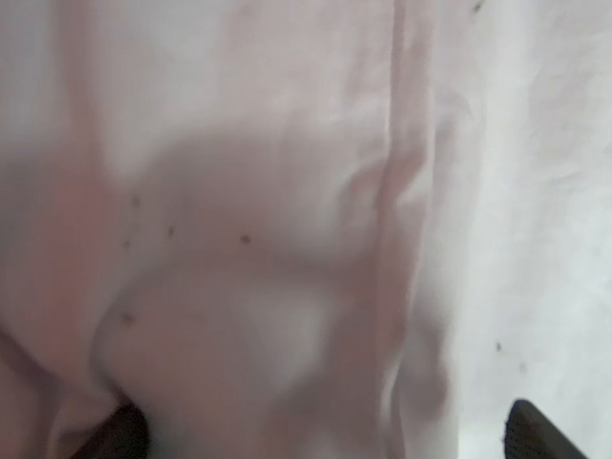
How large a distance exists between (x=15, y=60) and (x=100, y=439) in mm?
69

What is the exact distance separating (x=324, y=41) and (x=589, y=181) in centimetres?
8.4

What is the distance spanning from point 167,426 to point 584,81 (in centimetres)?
12.9

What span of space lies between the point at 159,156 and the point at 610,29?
0.407 feet

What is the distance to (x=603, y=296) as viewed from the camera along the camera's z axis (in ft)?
0.44

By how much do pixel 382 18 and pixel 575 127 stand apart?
0.06m

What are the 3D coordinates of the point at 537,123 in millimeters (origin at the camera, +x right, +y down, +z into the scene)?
(58, -25, 106)

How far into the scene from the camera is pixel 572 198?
0.12 metres

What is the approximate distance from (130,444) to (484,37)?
0.360 ft

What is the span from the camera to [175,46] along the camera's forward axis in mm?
86

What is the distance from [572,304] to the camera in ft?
0.42

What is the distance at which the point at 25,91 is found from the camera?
0.09 meters

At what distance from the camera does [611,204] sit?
0.416 ft

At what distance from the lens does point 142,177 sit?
9.3 cm

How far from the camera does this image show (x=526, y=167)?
10.8 centimetres

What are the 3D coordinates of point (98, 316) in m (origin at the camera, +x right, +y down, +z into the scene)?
(-0.042, 0.016, 0.096)

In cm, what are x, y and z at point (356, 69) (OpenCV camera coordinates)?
(1.1, -3.2, 9.0)

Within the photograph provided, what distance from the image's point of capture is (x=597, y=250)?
0.13 m
